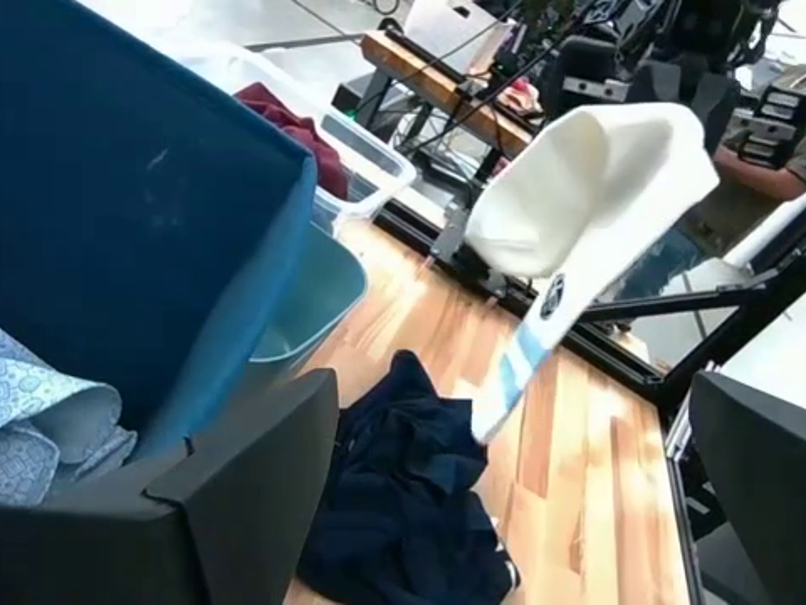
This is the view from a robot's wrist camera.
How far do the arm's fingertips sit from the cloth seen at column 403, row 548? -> That's about 35.6 cm.
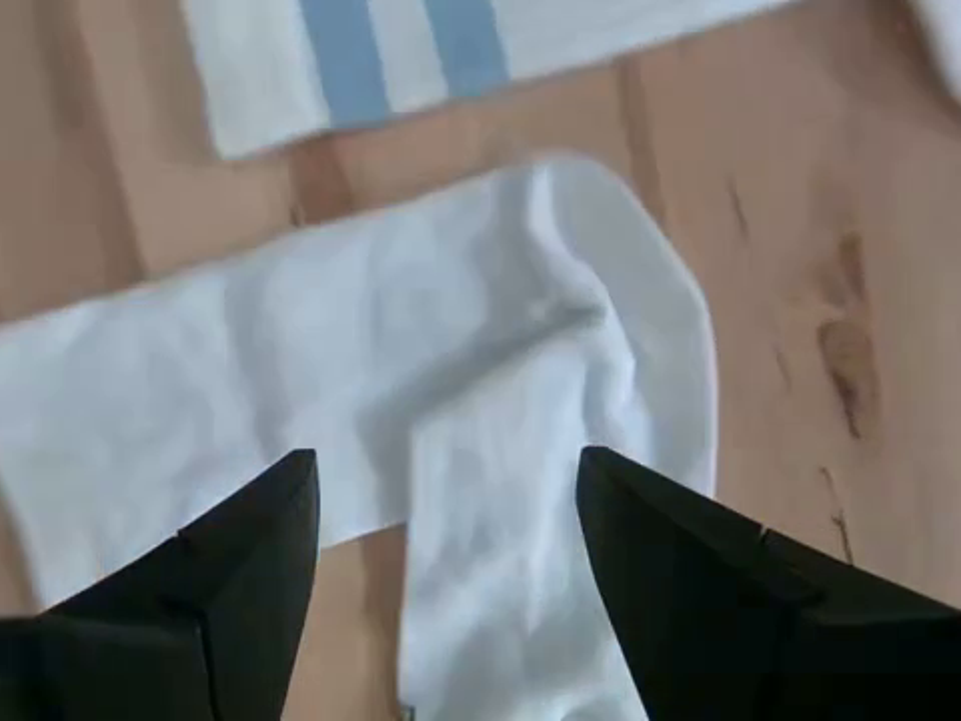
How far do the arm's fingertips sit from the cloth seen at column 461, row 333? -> That's about 6.2 cm.
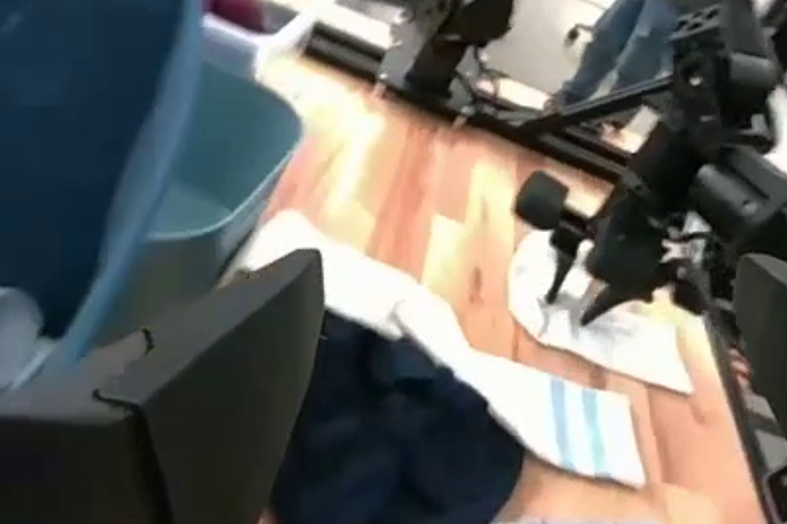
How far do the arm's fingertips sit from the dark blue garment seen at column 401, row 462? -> That's about 34.1 cm.
